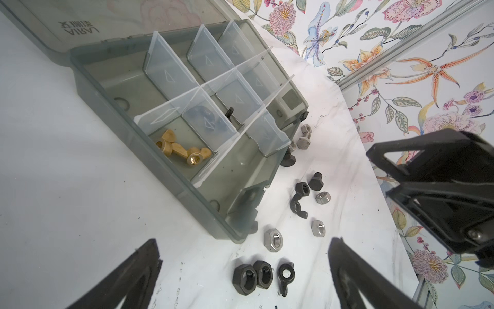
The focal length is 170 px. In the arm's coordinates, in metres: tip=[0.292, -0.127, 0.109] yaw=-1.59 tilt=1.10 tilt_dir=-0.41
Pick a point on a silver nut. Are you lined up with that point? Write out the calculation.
Silver nut: at (273, 239)
Spot straight below the gripper: (178, 251)
Gap right in the picture ≈ 0.121 m
Gap up in the picture ≈ 0.012 m
Picture right, in the arm's axes = (cos(yaw), sin(yaw)) = (cos(-1.59), sin(-1.59)) = (-0.019, -1.000)
Picture up, in the arm's axes = (-sin(yaw), cos(yaw)) = (1.000, -0.019)
Move = gap right * picture right + gap up * picture up = 0.121 * (-0.019, -1.000) + 0.012 * (1.000, -0.019) = (0.010, -0.121) m
New position = tip + move = (0.292, -0.127) + (0.010, -0.121) = (0.302, -0.248) m
Length of the move = sqrt(0.010^2 + (-0.121)^2) = 0.121 m
Lined up (within 0.02 m)? 0.121 >= 0.02, so no
